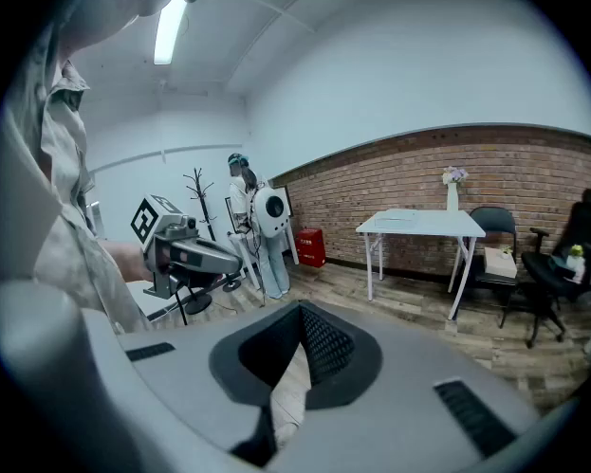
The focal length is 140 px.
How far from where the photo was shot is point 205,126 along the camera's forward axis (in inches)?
70.32

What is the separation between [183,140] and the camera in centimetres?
163.1

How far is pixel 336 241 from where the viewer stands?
6.366ft

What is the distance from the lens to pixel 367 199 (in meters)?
1.424

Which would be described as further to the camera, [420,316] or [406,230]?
[420,316]

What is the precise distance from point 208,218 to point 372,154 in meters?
2.259

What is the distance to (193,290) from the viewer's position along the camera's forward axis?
1913 mm

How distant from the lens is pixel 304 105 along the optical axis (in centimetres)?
136.7

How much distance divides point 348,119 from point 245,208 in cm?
131.2

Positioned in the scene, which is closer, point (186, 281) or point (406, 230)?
point (186, 281)

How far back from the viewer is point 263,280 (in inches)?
62.58

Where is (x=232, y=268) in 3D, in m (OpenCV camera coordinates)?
(-0.091, 0.047, 0.198)

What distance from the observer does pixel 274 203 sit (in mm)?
1144

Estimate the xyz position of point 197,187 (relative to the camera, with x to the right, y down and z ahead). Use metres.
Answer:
(-1.427, -0.707, 1.810)

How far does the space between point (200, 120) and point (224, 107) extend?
0.538m

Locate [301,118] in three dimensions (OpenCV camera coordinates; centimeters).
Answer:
(6.0, -145.3, 147.3)

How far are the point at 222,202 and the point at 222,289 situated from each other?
1.382 m

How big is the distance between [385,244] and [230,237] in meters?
2.023

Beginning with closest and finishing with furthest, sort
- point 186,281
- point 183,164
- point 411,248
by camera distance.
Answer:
point 186,281 → point 411,248 → point 183,164

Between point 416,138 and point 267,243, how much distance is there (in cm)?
177.2

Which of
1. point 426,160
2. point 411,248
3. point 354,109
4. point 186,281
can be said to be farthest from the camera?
point 411,248

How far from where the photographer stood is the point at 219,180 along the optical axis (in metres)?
2.079

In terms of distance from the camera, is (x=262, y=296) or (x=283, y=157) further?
(x=283, y=157)
